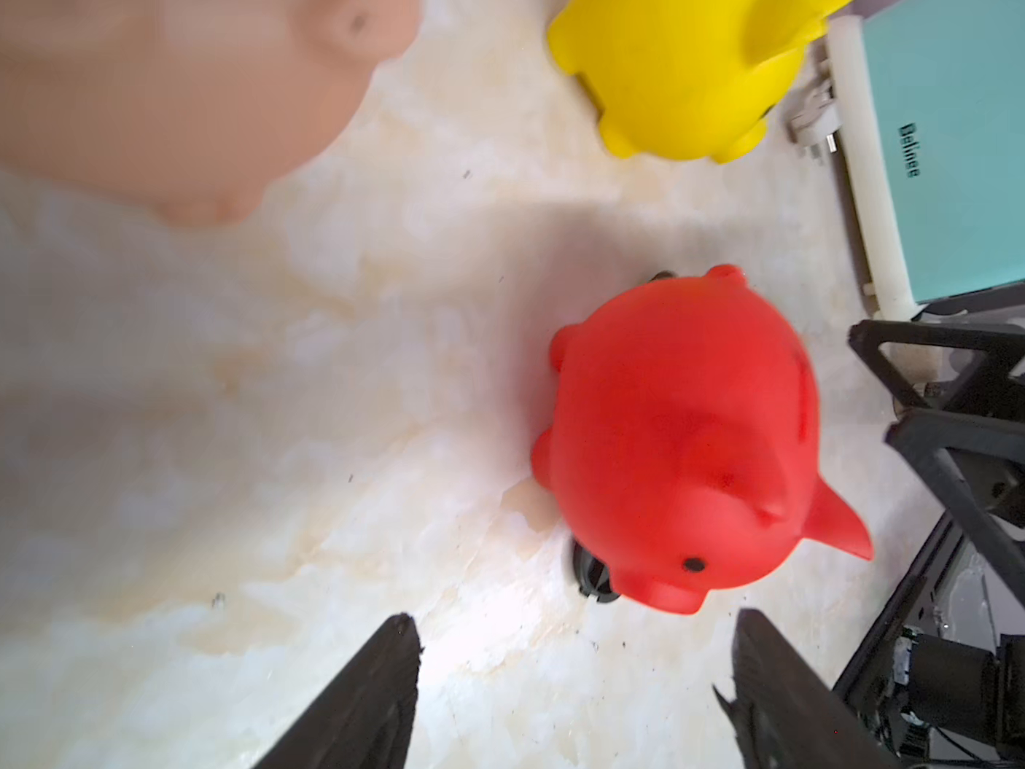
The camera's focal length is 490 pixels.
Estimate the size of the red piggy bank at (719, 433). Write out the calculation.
Real span ≈ 9.5 cm
Edges: (553, 491), (817, 400)
Span in the image = √((817 - 553)² + (491 - 400)²) = 279 px
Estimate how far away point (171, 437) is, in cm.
14.0
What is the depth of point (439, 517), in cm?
18.8
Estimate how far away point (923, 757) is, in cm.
38.9
